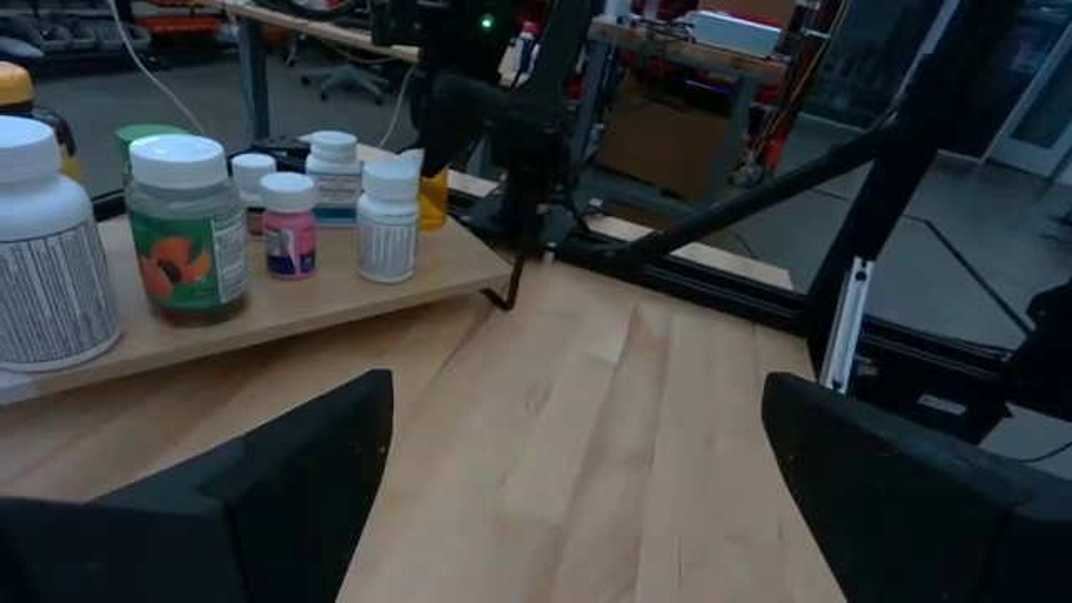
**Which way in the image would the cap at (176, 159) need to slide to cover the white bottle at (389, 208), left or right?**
Right.

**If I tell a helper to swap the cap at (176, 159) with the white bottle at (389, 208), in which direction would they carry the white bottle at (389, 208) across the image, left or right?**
Left.

